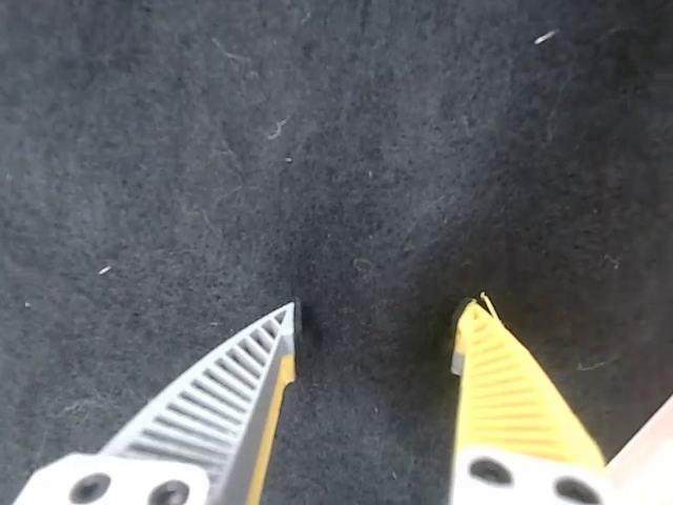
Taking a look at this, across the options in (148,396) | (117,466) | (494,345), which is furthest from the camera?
(148,396)

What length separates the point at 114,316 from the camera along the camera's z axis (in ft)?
0.458

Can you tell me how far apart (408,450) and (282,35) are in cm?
12.6

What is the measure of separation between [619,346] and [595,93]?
0.071 metres

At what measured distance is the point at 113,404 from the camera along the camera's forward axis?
0.150 metres

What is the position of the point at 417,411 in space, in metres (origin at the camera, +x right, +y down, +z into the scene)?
(0.025, 0.048, 0.146)

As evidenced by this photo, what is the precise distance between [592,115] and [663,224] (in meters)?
0.036

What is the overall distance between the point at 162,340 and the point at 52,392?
0.137ft

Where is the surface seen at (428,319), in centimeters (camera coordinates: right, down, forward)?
(2.7, 1.9, 13.6)

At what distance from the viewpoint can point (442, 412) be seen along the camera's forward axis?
0.146 metres

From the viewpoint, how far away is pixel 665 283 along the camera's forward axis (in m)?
0.130

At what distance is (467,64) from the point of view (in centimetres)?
11.4

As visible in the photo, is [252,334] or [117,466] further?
[252,334]

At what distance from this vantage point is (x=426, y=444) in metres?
0.150

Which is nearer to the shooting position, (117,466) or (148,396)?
(117,466)

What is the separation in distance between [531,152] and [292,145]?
0.199ft

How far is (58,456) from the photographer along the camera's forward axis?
0.517 ft

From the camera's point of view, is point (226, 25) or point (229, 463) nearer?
point (229, 463)

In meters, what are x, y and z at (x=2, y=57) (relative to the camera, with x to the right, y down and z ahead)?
(-0.082, -0.049, 0.117)

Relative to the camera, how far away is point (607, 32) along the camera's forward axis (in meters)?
0.111

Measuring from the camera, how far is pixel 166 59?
116mm

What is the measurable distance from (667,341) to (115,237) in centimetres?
15.8

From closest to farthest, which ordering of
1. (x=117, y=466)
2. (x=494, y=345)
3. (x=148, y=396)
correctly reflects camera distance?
(x=117, y=466), (x=494, y=345), (x=148, y=396)
